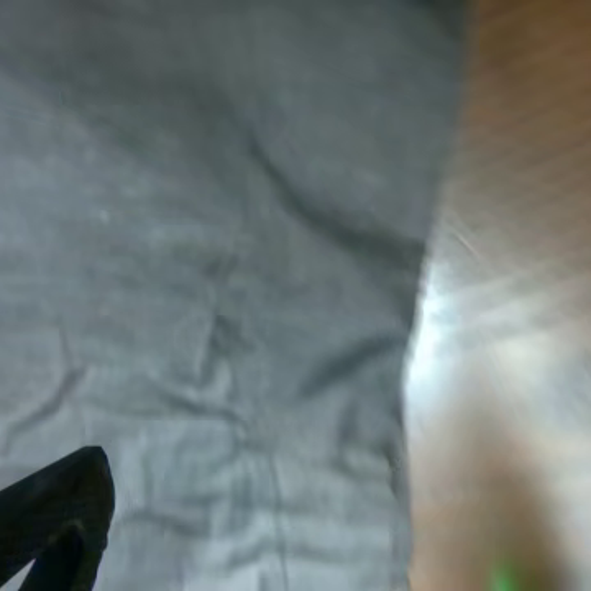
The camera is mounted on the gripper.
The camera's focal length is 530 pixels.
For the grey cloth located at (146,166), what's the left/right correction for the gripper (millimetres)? 60 mm to the left
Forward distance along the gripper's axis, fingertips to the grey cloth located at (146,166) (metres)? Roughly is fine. approximately 0.07 m
